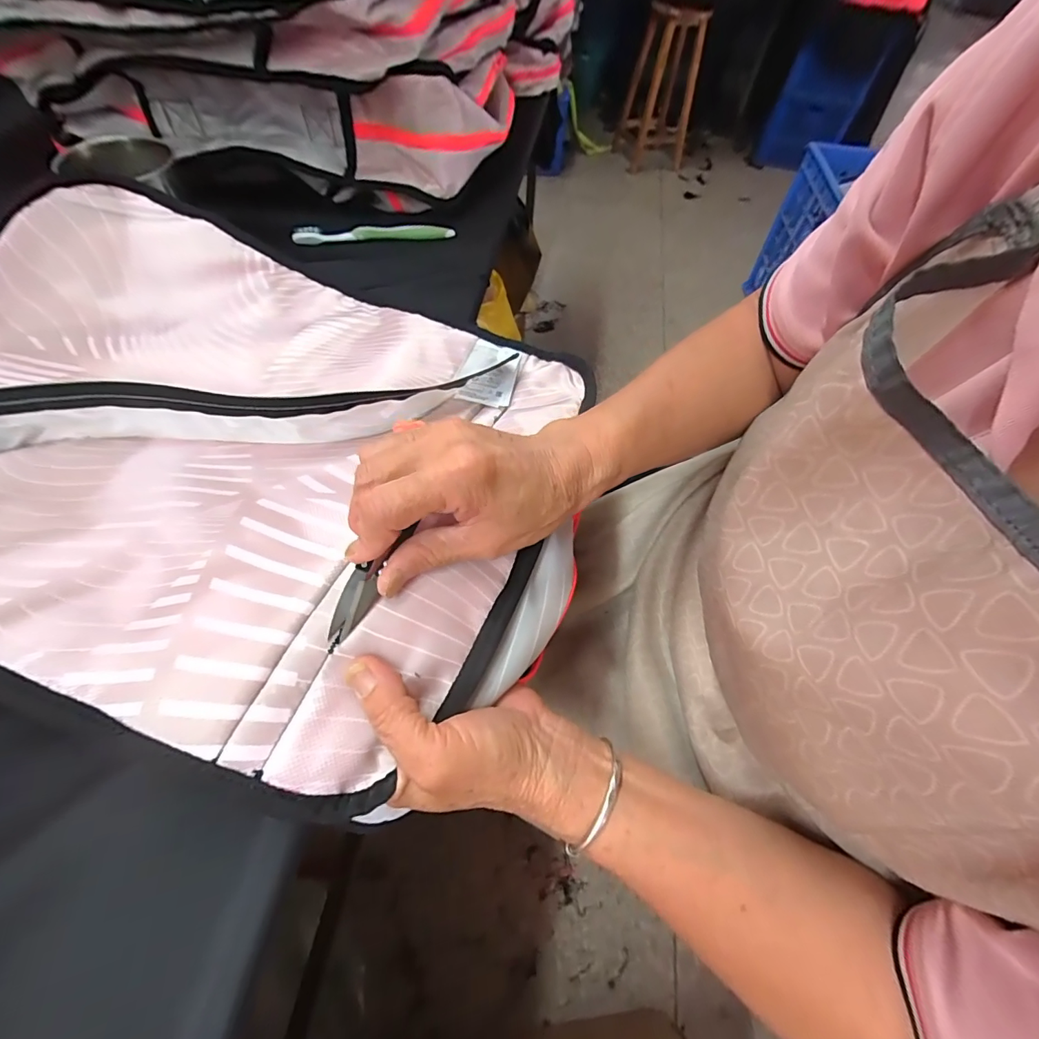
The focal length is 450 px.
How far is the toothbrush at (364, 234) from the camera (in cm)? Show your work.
Edge pixels: (291, 236), (456, 233)
Real size parallel to the image plane: about 20.0 cm
Size in pixels = sqrt((456 - 291)^2 + (236 - 233)^2) = 165 px
Distance = focal length * real size / size in pixels = 450 * 20.0 / 165 = 54.5 cm
